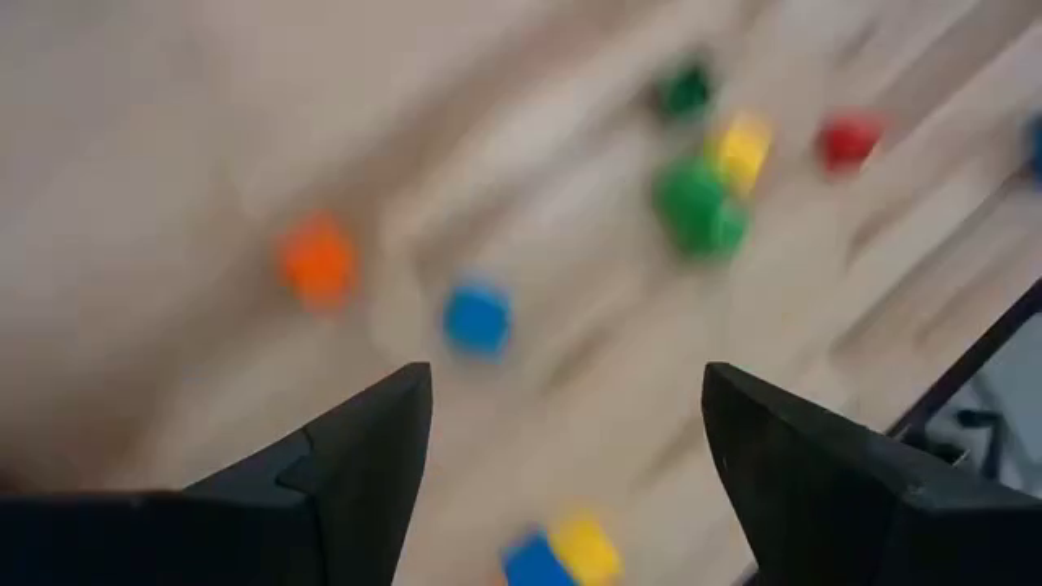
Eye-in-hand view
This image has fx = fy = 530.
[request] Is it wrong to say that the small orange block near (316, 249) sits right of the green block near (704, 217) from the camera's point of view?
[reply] yes
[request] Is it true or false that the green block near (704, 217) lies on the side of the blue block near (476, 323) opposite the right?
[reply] false
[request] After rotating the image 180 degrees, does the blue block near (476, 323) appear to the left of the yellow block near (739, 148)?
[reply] no
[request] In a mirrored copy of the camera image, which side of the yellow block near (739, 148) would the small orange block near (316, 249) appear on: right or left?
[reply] right
